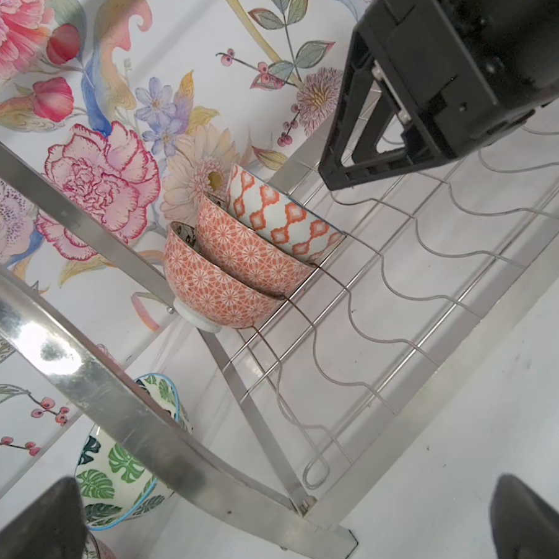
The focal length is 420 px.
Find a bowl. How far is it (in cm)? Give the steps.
Location: (263, 206)
Edge pixels: (228, 185), (329, 253)
Apparent size = sqrt((329 - 228)^2 + (253 - 185)^2) = 122 px
True size: about 9.6 cm
Depth = focal length * true size / apparent size = 420 * 9.6 / 122 = 33.0 cm
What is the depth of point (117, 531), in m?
0.379
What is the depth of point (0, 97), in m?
0.420
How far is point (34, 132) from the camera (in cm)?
44.2
